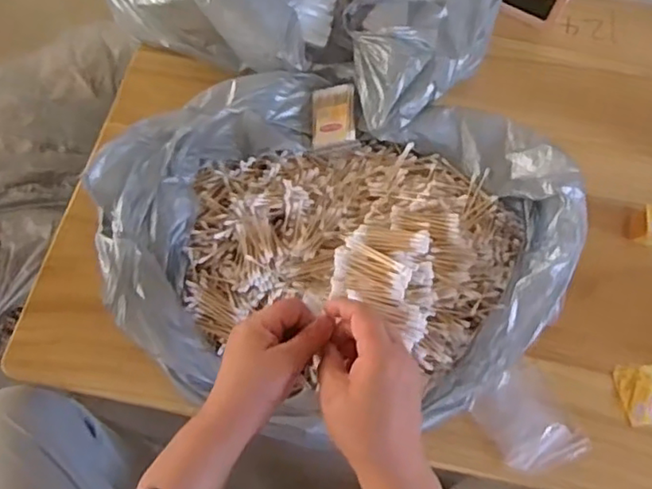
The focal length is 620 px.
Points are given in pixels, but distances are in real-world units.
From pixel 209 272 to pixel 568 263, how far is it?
36.8 cm

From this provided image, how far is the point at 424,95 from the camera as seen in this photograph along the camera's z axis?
718 millimetres

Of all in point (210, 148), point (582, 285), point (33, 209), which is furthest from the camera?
point (33, 209)

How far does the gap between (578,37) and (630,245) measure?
0.358 meters

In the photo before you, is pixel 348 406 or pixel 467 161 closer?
pixel 348 406

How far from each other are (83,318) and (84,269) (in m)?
0.059

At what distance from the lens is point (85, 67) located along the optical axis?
1.300m

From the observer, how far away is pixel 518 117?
3.220ft

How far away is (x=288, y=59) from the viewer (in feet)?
2.388

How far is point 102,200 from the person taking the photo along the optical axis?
642 mm

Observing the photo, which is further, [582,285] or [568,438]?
[582,285]

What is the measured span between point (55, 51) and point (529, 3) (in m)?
0.953

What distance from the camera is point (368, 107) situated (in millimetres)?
725

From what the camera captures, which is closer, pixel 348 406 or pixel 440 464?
pixel 348 406

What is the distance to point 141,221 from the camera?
645 millimetres

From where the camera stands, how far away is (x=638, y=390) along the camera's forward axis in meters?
0.721

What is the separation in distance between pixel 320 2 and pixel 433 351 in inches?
19.22

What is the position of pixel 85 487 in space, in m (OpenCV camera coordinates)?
(-0.274, 0.275, 0.692)

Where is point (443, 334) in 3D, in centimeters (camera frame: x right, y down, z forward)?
(12.1, 9.4, 65.2)

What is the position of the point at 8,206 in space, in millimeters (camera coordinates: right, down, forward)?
(-606, -73, 1147)

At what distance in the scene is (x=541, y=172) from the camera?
694 mm

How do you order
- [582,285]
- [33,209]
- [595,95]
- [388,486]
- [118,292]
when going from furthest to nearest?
[33,209], [595,95], [582,285], [118,292], [388,486]

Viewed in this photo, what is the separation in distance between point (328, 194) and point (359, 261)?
0.389 ft
